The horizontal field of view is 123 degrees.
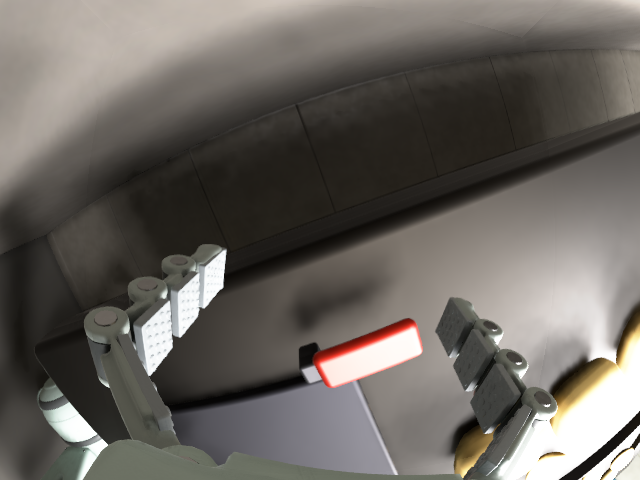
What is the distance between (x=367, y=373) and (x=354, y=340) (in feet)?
0.099

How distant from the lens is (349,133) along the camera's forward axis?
3.149 ft

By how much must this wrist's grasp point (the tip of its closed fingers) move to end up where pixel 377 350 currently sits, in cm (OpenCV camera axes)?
(3.3, 5.3, 5.6)

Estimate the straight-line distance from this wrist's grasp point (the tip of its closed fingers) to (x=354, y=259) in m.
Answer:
0.104

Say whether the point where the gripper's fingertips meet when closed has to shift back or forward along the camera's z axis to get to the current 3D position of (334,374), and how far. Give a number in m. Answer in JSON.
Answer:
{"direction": "forward", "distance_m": 0.059}

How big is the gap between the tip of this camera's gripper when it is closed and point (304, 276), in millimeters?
105

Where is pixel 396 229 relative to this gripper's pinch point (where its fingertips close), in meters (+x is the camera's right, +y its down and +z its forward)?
(0.056, -0.036, 0.098)

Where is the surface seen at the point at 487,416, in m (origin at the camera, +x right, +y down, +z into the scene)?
(0.061, 0.065, 0.084)

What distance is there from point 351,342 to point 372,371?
0.030m

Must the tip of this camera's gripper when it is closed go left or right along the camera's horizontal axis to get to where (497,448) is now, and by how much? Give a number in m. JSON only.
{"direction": "right", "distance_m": 0.038}

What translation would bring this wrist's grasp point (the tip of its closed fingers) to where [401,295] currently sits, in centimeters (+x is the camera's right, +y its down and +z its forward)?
(6.6, 2.3, 11.4)

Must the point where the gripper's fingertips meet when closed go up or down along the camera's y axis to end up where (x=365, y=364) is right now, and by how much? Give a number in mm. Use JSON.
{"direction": "down", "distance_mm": 65}

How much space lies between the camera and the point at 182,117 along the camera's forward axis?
55.4cm

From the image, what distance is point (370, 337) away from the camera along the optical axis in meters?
0.204

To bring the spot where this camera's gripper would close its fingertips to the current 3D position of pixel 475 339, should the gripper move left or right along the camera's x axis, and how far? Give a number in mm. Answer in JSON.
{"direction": "right", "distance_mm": 57}

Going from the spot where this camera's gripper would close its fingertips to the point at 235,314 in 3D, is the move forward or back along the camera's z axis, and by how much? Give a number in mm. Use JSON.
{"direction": "forward", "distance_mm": 109}

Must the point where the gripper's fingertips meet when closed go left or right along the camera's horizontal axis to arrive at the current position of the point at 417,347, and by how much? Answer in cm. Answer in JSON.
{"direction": "right", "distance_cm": 6.4}

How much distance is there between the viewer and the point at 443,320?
144 millimetres

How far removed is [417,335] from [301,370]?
9.1 cm

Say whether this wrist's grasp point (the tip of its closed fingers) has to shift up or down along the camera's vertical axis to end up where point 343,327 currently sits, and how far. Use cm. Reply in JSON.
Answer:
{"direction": "down", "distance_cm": 5.3}
